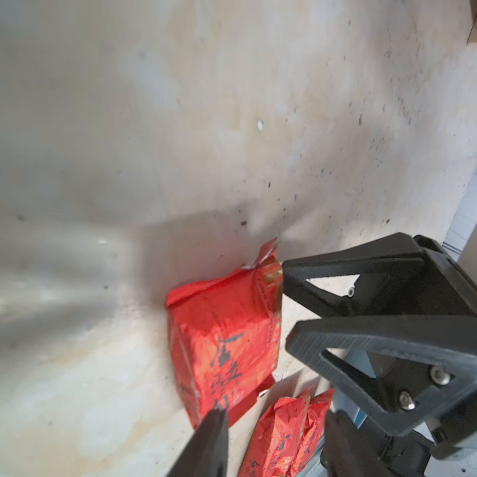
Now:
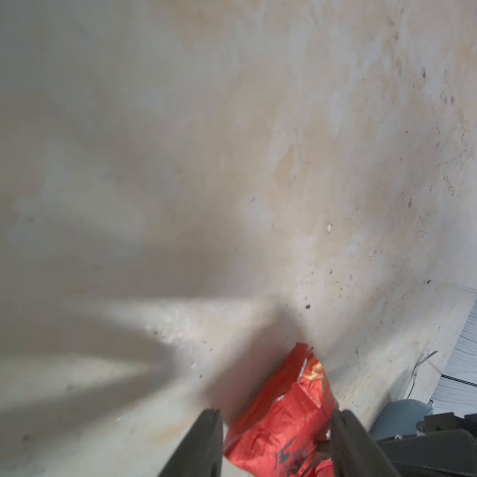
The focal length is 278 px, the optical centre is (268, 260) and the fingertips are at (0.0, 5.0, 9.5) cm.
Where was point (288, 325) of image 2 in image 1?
[219, 241]
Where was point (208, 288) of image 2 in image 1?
[96, 168]
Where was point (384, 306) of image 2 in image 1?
[339, 239]
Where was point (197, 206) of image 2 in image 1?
[54, 42]
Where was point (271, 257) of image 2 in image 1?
[183, 147]
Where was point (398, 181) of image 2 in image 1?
[343, 87]
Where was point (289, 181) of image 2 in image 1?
[194, 44]
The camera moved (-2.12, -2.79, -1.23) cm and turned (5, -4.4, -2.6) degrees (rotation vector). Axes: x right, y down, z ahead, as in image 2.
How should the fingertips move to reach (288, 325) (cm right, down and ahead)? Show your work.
Same point in image 1: (219, 241)
Lens distortion: small, but non-square pixels can throw off triangulation
Estimated depth ≈ 13.7 cm
Right of the camera ≈ 0.9 cm
Down from the camera ≈ 3.0 cm
Offset = (right, down, depth) − fingertips = (0.9, 3.0, 13.7) − (0.0, 5.0, 9.5) = (0.9, -2.0, 4.2) cm
If I closed now, would that point be between the fingertips? no
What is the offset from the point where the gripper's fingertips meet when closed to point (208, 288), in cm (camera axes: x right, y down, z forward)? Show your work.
Same point in image 1: (96, 168)
Lens distortion: small
With the camera's turn undone = (96, 168) rotated by (-5, 4.4, 2.6) degrees = (131, 191)
Parallax in y = 191 − 288 = -97 px
Pixels from centre = 191 − 260 = -69 px
Depth = (focal length × move down − pixels from centre × move ahead) ÷ parallax = (278 × (-2.79) − (-69) × (-1.23)) ÷ (-97) = (-775.62 − 84.87) ÷ (-97) = -860.49 ÷ (-97) = 8.9 cm
Right of the camera = (x − centre x) × depth ÷ focal length = (208 − 268) × 8.9 ÷ 278 = -1.9 cm
Down from the camera = (y − centre y) × depth ÷ focal length = (288 − 260) × 8.9 ÷ 278 = 0.9 cm
Offset = (right, down, depth) − fingertips = (-1.9, 0.9, 8.9) − (0.0, 5.0, 9.5) = (-1.9, -4.1, -0.6) cm
If I closed now, would that point be between the fingertips? no
